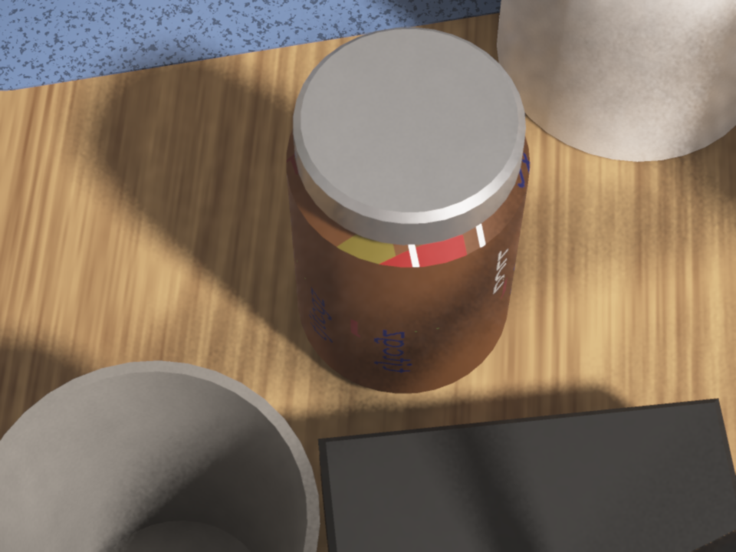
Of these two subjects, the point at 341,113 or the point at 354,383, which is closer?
the point at 341,113

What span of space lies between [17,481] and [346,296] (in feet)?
0.325

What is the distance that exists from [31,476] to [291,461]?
0.068 metres

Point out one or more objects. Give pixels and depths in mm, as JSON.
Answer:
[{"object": "jar", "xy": [406, 207], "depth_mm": 417}]

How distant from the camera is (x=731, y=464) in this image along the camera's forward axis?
1.491 feet

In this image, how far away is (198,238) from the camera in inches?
21.04

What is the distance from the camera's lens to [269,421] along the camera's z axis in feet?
1.379

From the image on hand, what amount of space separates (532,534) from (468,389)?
0.247ft

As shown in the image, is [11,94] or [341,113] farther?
[11,94]

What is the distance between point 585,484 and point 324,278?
88 mm

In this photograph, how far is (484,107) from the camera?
1.414ft

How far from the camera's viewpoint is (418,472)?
45.2cm

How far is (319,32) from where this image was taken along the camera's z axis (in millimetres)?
570

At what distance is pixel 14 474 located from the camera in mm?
423

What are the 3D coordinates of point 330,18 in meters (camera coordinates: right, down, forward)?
(-0.013, -0.087, 0.573)

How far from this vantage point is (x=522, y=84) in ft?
1.789

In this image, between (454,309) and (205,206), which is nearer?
(454,309)

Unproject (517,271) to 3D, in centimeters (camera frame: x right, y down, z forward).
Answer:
(4.7, -0.1, 52.9)
